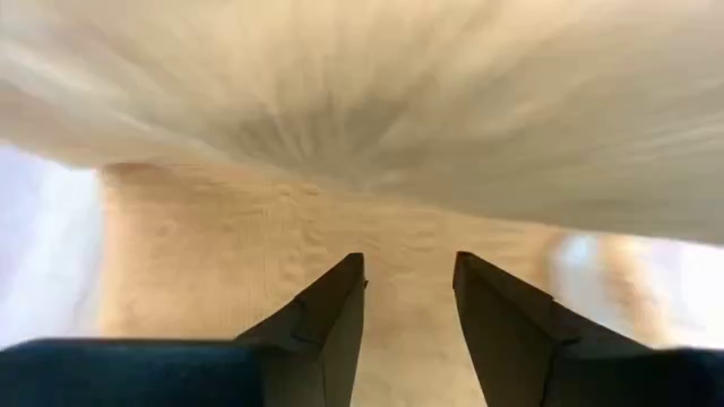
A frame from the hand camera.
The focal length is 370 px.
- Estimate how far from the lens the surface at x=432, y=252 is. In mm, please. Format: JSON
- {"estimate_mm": 145}
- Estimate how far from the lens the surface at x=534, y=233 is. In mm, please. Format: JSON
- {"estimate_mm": 149}
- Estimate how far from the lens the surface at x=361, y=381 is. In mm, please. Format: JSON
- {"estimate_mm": 124}
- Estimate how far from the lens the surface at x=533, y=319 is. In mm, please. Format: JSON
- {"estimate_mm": 64}
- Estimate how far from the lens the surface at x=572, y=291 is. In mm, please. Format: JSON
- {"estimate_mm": 139}
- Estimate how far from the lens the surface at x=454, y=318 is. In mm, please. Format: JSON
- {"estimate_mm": 134}
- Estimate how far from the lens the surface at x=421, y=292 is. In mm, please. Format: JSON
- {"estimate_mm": 138}
